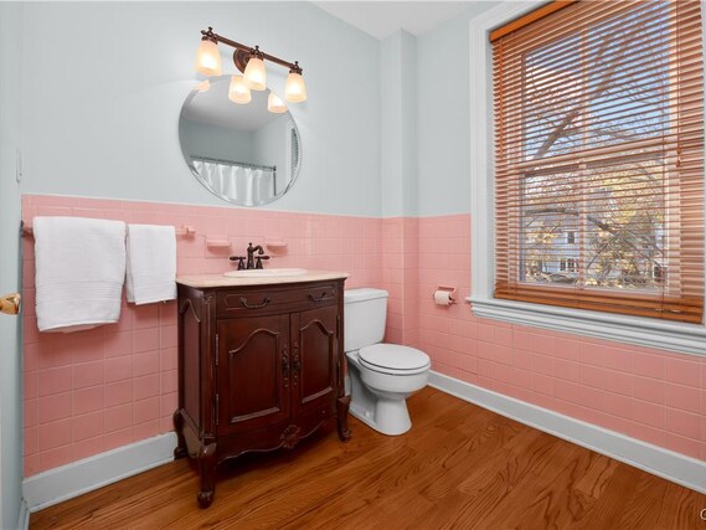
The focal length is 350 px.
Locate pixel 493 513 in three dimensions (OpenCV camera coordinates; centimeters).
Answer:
(54, 95, 137)

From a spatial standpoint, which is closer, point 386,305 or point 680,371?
point 680,371

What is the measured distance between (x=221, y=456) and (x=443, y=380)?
1.55 metres

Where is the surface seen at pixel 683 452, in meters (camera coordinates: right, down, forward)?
(1.43, 0.81, 1.55)

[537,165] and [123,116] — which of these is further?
[537,165]

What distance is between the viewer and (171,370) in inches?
65.9

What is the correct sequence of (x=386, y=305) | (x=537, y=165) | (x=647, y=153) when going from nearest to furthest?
(x=647, y=153) → (x=537, y=165) → (x=386, y=305)

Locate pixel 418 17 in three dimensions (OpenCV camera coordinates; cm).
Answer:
(43, -162, 234)

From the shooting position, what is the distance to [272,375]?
5.00ft

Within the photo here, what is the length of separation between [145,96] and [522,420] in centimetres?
258

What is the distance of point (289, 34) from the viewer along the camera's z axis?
208 centimetres

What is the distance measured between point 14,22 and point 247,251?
3.78 ft

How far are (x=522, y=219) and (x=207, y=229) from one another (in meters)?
1.75

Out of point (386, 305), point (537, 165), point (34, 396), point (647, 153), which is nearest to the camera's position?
point (34, 396)

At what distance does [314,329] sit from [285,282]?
0.29 metres

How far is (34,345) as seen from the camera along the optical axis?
53.4 inches

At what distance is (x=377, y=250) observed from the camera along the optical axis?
2585mm

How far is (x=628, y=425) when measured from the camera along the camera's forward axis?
1696 millimetres

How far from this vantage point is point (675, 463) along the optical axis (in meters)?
1.56

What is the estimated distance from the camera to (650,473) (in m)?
1.60

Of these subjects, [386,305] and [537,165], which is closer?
[537,165]

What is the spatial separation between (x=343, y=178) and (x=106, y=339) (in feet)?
5.22

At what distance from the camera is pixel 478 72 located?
2193 millimetres
